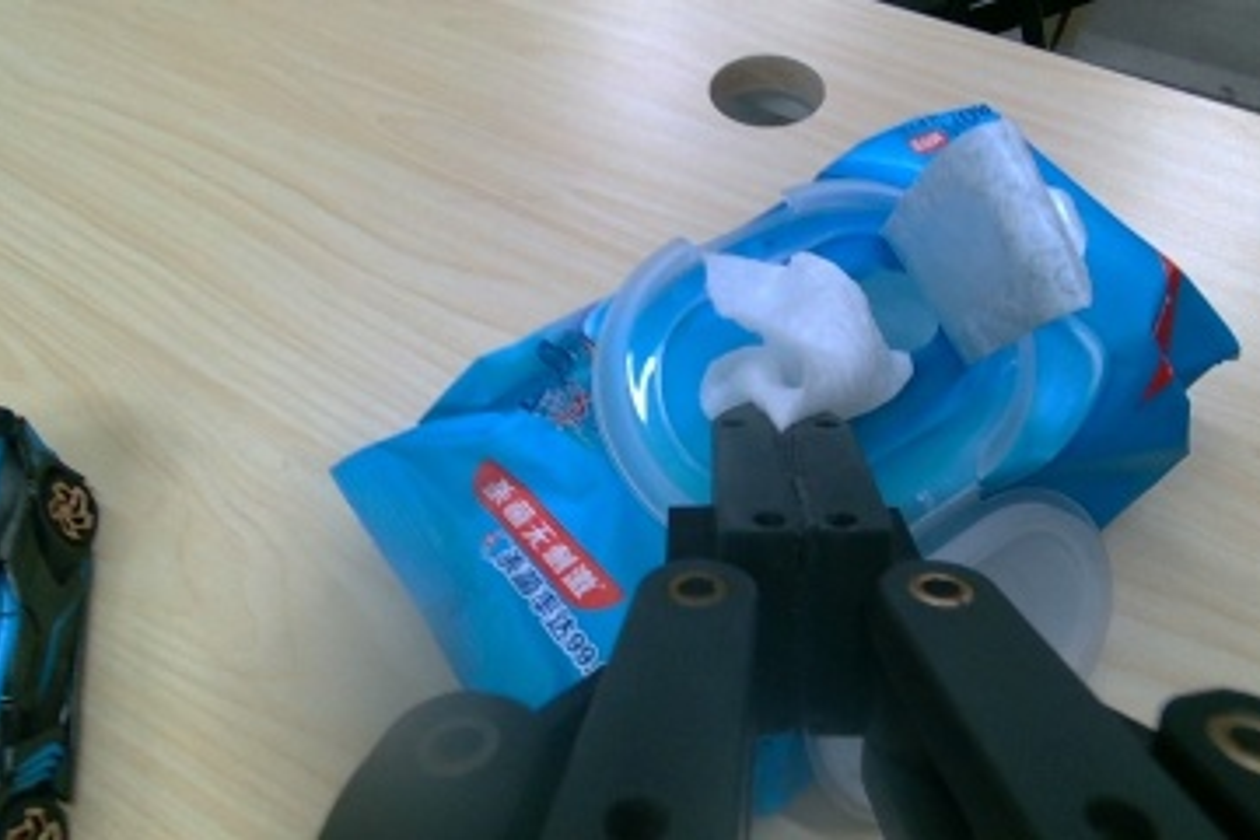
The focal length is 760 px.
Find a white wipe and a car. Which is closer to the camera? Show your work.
White wipe: pixel (985, 236), depth ≈ 14.3 cm
Car: pixel (33, 505), depth ≈ 20.6 cm
Compare the depths: 14.3 < 20.6
Closer: white wipe
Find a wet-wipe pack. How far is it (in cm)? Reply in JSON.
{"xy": [512, 498], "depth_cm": 18.6}
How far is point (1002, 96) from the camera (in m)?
0.318
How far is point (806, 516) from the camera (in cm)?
8.5
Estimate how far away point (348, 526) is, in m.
0.225
